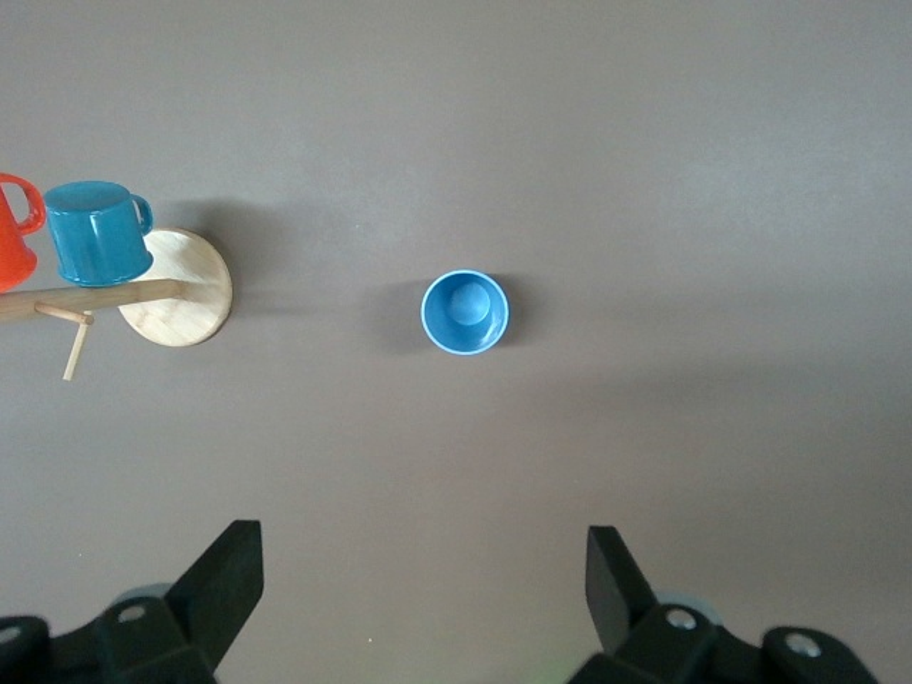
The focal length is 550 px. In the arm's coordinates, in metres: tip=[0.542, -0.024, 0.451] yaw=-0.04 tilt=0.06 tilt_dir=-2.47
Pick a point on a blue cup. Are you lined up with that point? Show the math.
Blue cup: at (96, 224)
Where the gripper would land: (469, 352)
Error right in the image ≈ -0.300 m
Error up in the image ≈ 0.132 m
Image right, in the arm's axes = (cos(yaw), sin(yaw)) = (cos(-0.04), sin(-0.04)) = (0.999, -0.040)
Image up, in the arm's axes = (-sin(yaw), cos(yaw)) = (0.040, 0.999)
Move = error right · image right + error up · image up = -0.300 · (0.999, -0.040) + 0.132 · (0.040, 0.999) = (-0.294, 0.144) m
Target = tip + move = (0.542, -0.024) + (-0.294, 0.144) = (0.248, 0.120) m
Distance to move = √((-0.294)² + 0.144²) = 0.327 m
Lined up (within 0.02 m)? 0.327 ≥ 0.02, so no
